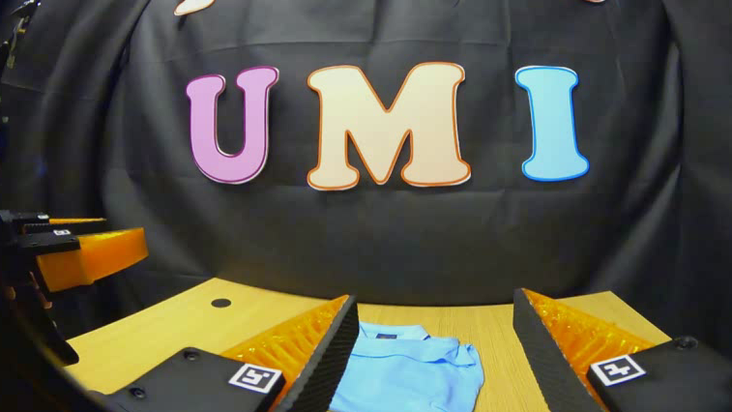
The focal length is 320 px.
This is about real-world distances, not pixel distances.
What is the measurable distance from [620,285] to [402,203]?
0.663 m

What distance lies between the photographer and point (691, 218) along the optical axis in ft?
1.600

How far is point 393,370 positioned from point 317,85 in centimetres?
65.0

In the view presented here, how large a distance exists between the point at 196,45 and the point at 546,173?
0.970m

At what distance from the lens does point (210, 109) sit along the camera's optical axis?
2.161ft

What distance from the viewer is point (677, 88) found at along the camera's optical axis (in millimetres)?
471

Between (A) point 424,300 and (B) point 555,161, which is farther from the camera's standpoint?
(A) point 424,300

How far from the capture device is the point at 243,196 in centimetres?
71.2

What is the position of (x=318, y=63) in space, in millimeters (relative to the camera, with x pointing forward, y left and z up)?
(640, 125, 364)

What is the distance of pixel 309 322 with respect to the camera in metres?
0.123

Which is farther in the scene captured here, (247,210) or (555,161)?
(247,210)

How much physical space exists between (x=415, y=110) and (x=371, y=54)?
7.41 inches

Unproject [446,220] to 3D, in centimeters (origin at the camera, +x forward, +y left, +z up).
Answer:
(64.9, -17.1, -3.9)

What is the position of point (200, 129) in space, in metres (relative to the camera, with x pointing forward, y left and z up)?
(0.666, 0.422, 0.191)

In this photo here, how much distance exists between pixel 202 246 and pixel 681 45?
1550mm

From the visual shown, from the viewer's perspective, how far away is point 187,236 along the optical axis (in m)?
0.739

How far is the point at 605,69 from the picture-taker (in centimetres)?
52.5

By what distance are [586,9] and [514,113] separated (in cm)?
45.1

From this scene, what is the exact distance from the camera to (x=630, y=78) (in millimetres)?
510

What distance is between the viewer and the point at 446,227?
0.652m

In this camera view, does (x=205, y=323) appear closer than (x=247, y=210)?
Yes
